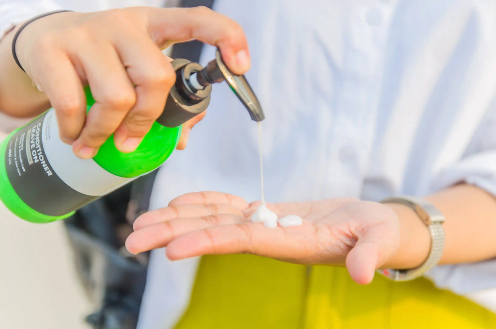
* **the wristwatch_width (inches):** 2.2
* **real length of the pump nozzle (inches):** 1.7
* **the wristwatch vs the black pump head at (201, 89) nearer:** black pump head
